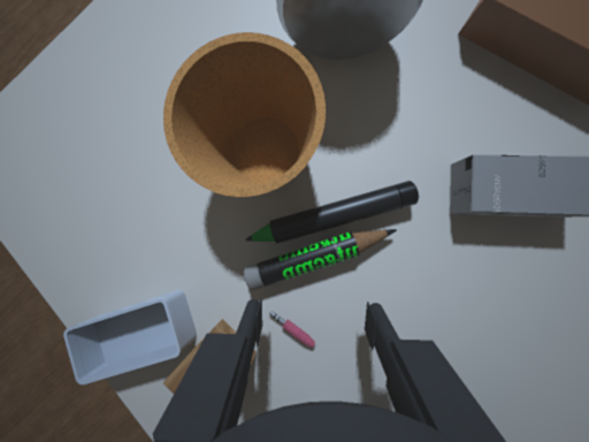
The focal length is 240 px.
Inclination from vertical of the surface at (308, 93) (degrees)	14
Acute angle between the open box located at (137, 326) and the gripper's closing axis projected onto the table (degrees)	19
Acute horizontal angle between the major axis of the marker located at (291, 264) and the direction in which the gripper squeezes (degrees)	20
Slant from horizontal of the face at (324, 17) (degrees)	90
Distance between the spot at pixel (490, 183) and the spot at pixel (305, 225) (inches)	5
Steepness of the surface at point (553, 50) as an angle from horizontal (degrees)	90
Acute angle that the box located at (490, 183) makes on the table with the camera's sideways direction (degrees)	2
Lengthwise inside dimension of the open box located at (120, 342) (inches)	3
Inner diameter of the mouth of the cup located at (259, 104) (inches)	3
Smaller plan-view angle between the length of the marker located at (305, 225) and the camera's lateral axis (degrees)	16
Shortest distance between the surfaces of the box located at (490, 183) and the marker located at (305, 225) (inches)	1
